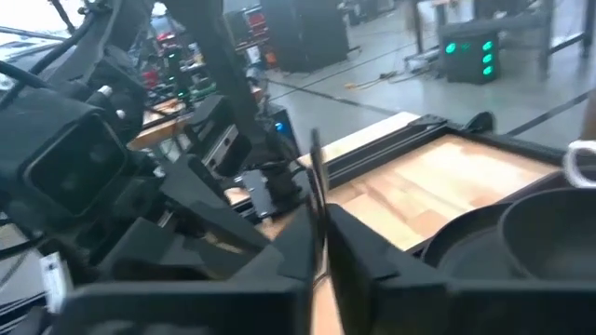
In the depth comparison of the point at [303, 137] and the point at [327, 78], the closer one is the point at [303, 137].
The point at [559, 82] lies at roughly 2.80 m from the camera.
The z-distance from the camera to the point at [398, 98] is 3.74 m.
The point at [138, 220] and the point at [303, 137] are 3.40 m apart.
